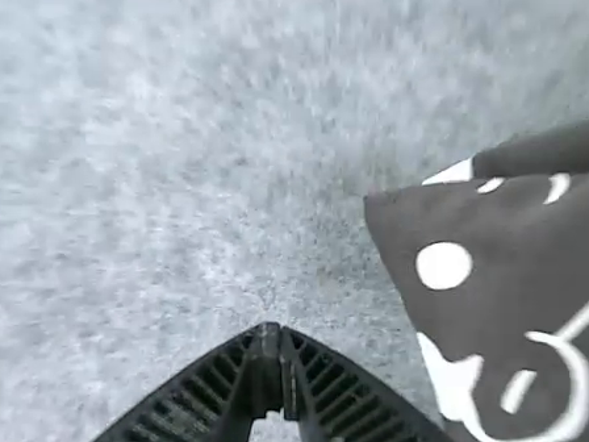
How much farther from the camera is the surface at (312, 151) than the surface at (563, 232)?
About 3 cm.
Measure the straight-line distance from the surface at (312, 151) to the surface at (251, 33).
About 3 cm.
How far away does the surface at (86, 192) sit from the point where this was shot?
About 15 cm.
the depth at the surface at (258, 167)?
About 15 cm.
Need depth of the surface at (251, 33) from the camera.
About 15 cm.
Find the distance between the surface at (446, 141) and the camera.
About 15 cm.
